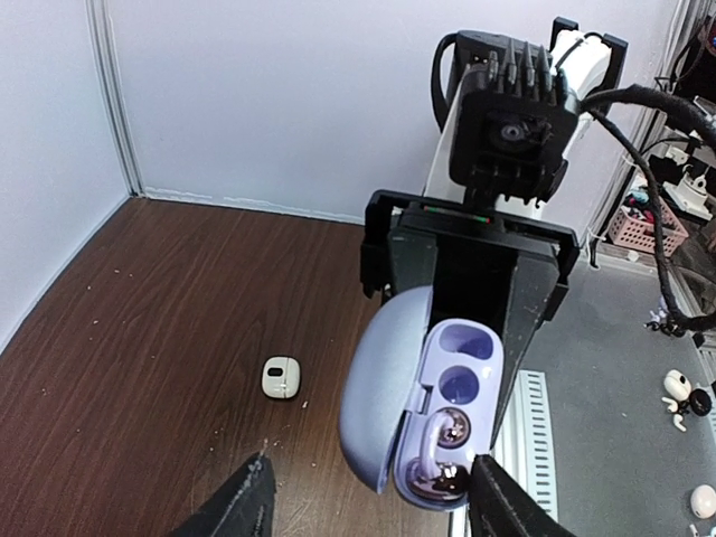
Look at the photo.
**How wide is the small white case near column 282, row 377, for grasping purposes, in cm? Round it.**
5 centimeters

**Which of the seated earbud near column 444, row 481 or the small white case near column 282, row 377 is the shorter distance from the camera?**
the seated earbud

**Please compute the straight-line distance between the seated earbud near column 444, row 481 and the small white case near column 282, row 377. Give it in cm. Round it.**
36 centimeters

